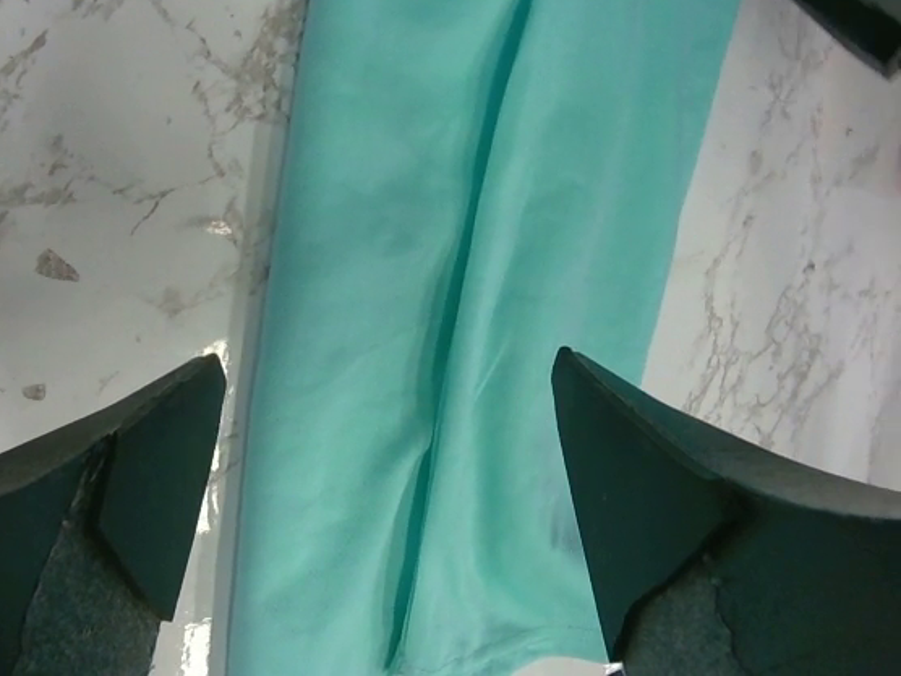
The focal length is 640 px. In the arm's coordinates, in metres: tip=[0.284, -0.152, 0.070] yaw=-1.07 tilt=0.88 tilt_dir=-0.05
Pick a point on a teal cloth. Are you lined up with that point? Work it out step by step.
Teal cloth: at (509, 60)
Going straight down, the gripper lands at: (292, 326)
Offset right in the image ≈ 0.078 m
Offset up in the image ≈ 0.084 m
Image right, in the arm's axes = (cos(yaw), sin(yaw)) = (cos(-1.07), sin(-1.07)) = (0.480, -0.877)
Image up, in the arm's axes = (-sin(yaw), cos(yaw)) = (0.877, 0.480)
Move = offset right × image right + offset up × image up = 0.078 × (0.480, -0.877) + 0.084 × (0.877, 0.480) = (0.111, -0.028) m
New position = tip + move = (0.284, -0.152) + (0.111, -0.028) = (0.395, -0.180) m
Distance to move = √(0.111² + (-0.028)²) = 0.114 m
Lined up (within 0.02 m)? 0.114 ≥ 0.02, so no
